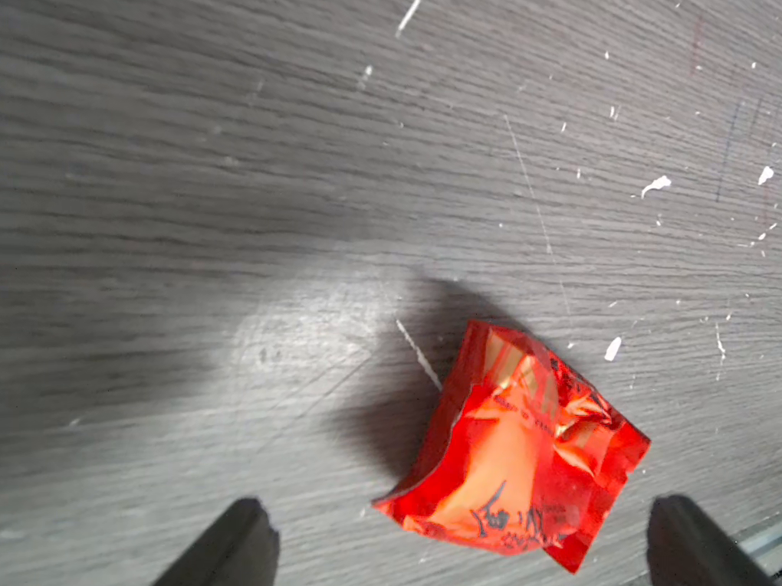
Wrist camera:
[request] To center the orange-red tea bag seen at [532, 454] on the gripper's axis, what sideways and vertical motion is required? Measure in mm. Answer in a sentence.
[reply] The sideways and vertical offset from the gripper's axis to the orange-red tea bag seen at [532, 454] is 23 mm right and 22 mm down.
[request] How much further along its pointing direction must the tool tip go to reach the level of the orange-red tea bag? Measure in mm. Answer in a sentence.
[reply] The remaining forward travel before the fingers are even with the orange-red tea bag is 37 mm.
